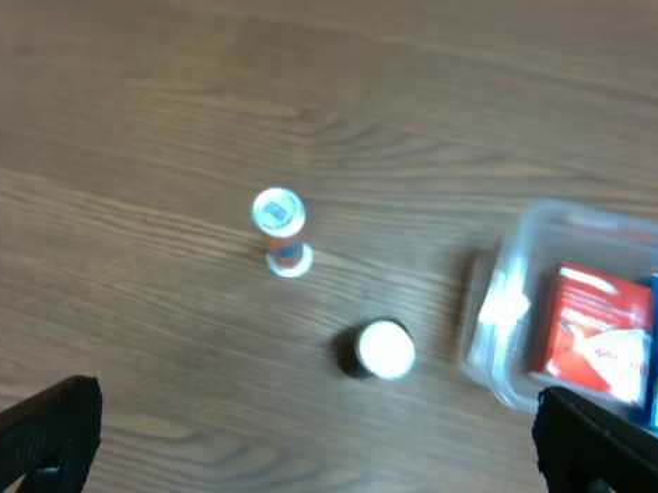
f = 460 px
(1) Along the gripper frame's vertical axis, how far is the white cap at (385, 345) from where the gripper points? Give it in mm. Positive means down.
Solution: 94
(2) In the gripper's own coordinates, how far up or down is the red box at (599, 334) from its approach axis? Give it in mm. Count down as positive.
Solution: 137
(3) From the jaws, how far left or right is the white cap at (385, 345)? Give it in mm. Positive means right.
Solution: 39
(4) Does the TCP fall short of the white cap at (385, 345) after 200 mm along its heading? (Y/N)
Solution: N
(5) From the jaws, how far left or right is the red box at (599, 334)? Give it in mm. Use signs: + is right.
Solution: 210
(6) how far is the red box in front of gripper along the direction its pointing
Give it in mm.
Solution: 202
